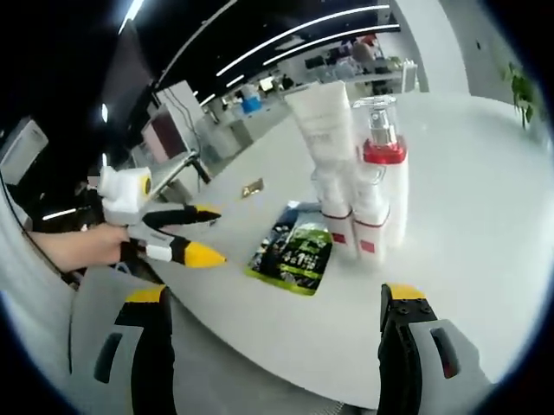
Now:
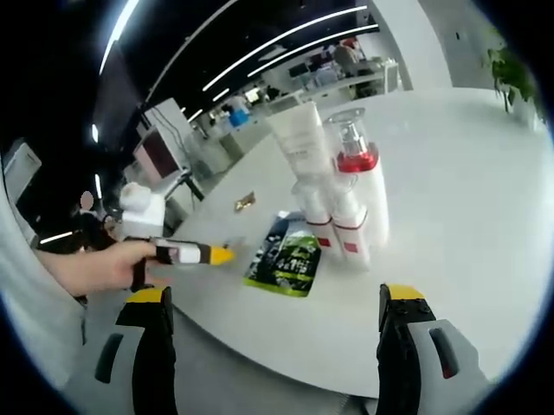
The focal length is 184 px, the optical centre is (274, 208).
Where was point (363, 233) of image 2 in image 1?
[383, 232]
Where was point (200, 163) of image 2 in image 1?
[209, 147]
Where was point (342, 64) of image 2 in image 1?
[359, 60]
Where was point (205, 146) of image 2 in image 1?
[215, 130]
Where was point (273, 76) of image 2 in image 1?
[289, 66]
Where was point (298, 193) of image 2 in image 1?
[316, 180]
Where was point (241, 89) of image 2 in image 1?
[256, 77]
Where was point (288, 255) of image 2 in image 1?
[296, 248]
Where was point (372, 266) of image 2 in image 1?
[386, 268]
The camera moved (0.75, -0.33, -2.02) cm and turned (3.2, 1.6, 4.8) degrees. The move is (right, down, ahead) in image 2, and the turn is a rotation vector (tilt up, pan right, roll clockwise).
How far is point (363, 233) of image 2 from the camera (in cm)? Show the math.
In image 1: (383, 232)
Lens distortion: too large to triangulate
Estimated depth ≈ 15.8 cm
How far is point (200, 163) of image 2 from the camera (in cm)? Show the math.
In image 1: (209, 147)
Lens distortion: too large to triangulate
Estimated depth ≈ 377.0 cm
